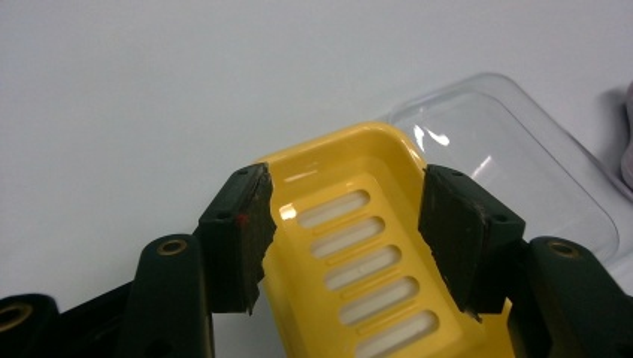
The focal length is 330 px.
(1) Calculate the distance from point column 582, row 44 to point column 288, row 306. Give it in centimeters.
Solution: About 29.1 centimeters.
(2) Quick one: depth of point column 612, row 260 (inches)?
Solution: About 6.8 inches.
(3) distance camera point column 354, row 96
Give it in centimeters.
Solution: About 22.6 centimeters.
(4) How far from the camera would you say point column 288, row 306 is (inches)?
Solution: About 5.7 inches.
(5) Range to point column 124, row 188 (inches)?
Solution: About 7.7 inches.
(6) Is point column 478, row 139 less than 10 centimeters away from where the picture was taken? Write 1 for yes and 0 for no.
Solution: 0
